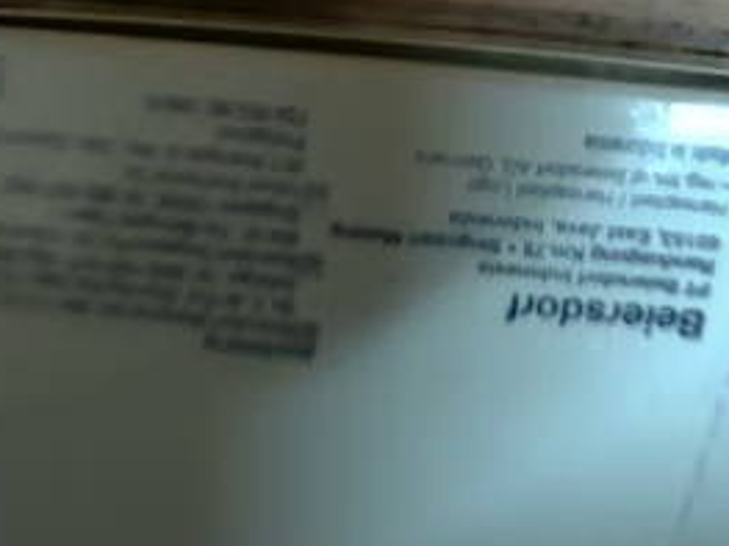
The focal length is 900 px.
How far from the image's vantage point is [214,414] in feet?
0.23

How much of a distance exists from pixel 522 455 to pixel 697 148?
0.085 feet

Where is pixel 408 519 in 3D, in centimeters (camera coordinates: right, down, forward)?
(0.3, 1.9, 7.1)

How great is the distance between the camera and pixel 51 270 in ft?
0.22

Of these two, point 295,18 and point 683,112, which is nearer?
point 683,112

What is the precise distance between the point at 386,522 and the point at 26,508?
0.095ft

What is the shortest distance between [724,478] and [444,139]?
33mm

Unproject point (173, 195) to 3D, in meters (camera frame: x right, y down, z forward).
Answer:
(-0.014, -0.006, 0.065)

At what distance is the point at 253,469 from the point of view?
0.231ft

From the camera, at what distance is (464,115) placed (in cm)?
6.2

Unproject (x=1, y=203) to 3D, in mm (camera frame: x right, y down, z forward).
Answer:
(-27, -5, 66)

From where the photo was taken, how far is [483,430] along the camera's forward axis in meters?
0.07

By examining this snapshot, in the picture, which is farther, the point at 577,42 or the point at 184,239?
the point at 577,42

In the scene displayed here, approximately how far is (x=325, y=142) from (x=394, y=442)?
0.076ft

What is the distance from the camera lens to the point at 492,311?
66 millimetres

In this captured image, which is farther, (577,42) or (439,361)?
(577,42)

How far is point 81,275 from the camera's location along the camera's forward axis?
0.07 m

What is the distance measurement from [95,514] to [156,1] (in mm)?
55

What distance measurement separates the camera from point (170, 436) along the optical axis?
7.0 centimetres

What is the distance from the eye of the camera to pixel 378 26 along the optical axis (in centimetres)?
9.6
